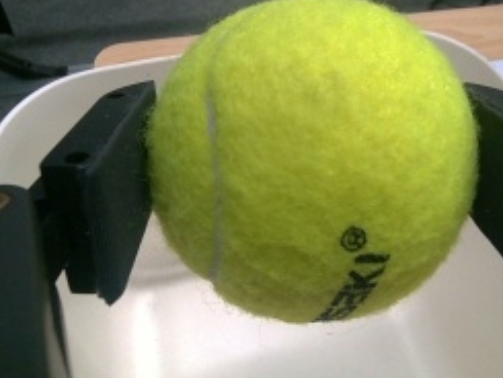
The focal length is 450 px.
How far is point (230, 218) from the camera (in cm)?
8.2
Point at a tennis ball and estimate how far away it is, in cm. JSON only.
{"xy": [311, 130], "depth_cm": 7.7}
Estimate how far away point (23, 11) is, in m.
1.39
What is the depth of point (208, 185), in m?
0.08
